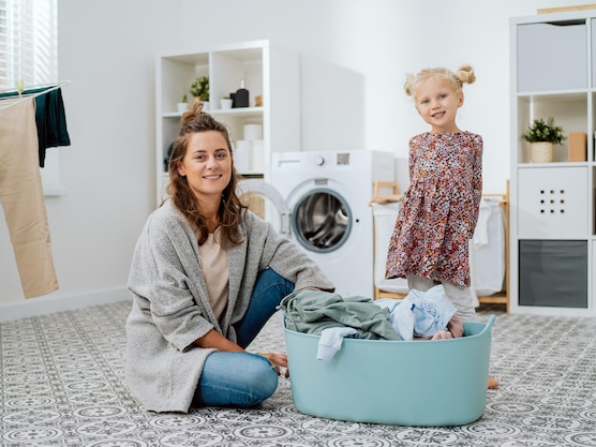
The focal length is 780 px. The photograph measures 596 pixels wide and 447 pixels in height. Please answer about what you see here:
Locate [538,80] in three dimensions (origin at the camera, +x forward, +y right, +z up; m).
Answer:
(3.99, 1.23, 0.73)

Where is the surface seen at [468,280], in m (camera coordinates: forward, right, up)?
(2.39, 0.52, -0.17)

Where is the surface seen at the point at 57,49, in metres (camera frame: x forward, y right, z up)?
(4.29, -1.32, 0.96)

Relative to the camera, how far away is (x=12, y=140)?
288 cm

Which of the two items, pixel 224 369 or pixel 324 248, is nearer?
pixel 224 369

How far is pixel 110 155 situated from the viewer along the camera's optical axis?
4.69 metres

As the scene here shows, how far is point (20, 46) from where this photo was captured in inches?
164

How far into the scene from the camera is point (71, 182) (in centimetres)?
437

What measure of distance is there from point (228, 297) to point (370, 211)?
88.5 inches

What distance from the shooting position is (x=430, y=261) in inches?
94.2

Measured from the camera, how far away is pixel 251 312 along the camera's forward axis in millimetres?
2228

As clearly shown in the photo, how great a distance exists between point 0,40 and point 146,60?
1.08 meters

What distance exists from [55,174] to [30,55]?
0.66m

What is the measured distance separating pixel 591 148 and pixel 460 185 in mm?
1808

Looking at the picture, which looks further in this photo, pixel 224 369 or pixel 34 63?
pixel 34 63

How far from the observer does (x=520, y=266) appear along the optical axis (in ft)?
13.1

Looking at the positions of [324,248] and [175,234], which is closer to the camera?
[175,234]

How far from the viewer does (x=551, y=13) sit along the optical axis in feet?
13.0

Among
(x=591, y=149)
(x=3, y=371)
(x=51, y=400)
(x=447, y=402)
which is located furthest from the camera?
(x=591, y=149)

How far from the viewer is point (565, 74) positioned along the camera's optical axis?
3.94 m

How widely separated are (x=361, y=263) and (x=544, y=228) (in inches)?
38.9

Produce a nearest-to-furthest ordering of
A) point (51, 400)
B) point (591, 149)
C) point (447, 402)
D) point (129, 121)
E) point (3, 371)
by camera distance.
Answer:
point (447, 402)
point (51, 400)
point (3, 371)
point (591, 149)
point (129, 121)

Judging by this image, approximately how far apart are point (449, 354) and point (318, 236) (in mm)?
2812
